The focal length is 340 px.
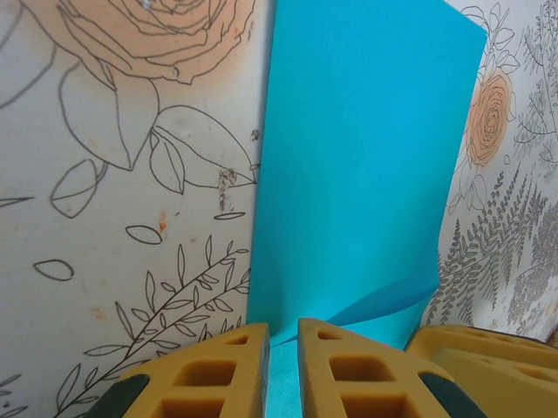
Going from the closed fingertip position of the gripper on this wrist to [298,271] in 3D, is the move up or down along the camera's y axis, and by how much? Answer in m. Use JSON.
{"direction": "up", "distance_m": 0.018}

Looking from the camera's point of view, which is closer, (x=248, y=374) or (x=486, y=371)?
(x=248, y=374)

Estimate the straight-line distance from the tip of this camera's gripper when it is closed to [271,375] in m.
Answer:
0.015

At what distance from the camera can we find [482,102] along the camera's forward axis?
5.53 inches

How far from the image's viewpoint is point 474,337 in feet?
0.466

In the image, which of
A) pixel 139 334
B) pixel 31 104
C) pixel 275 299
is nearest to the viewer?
pixel 31 104

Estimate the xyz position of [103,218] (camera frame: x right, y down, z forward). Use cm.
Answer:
(-3.1, 0.2, 6.1)

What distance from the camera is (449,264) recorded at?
6.35 inches

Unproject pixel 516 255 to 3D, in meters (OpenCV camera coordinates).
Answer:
(0.162, 0.031, 0.228)

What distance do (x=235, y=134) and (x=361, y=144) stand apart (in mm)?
41

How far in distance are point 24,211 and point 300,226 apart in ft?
0.197

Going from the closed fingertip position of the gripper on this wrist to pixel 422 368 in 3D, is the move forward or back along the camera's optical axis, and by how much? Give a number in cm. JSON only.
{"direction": "back", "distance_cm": 3.0}

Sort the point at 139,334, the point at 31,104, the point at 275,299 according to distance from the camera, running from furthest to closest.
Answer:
the point at 275,299 > the point at 139,334 > the point at 31,104

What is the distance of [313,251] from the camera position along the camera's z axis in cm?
9.7

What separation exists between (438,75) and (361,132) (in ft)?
0.137

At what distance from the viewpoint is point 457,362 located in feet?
0.372

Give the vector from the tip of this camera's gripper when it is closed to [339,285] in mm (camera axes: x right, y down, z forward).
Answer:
(19, -11, 16)

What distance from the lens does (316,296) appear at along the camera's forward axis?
103 millimetres

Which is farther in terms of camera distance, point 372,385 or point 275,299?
point 275,299

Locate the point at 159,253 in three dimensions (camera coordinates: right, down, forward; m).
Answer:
(-0.023, 0.009, 0.069)

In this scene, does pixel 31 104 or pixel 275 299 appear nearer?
pixel 31 104

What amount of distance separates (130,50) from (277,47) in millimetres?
31

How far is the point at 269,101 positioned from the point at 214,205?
0.026m

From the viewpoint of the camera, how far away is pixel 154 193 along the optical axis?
2.57 inches

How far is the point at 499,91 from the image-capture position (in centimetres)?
14.7

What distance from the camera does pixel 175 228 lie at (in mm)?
70
